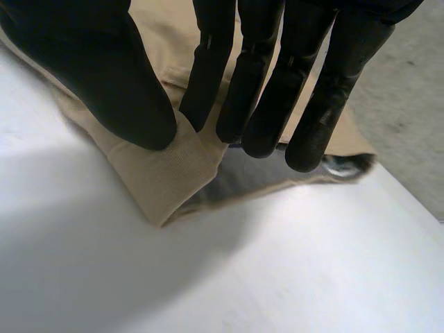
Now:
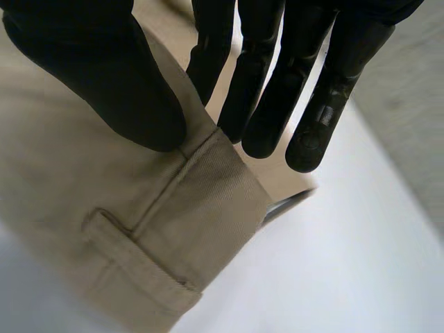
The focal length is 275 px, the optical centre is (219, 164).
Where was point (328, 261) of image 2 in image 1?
out of view
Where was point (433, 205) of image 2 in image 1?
out of view
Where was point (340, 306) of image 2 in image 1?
out of view
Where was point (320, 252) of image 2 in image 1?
[377, 324]
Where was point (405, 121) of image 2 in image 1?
[413, 144]
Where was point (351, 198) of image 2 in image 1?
[385, 241]
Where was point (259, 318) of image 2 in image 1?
out of view
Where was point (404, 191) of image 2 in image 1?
[434, 225]
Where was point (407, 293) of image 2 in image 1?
out of view
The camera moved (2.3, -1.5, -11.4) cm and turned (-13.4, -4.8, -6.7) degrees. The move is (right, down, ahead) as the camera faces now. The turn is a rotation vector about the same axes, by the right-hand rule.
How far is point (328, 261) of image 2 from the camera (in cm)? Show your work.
Same point in image 1: out of view, so can't triangulate
Depth ≈ 43.7 cm
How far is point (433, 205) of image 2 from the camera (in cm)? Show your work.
Same point in image 1: out of view, so can't triangulate
Depth ≈ 59.1 cm
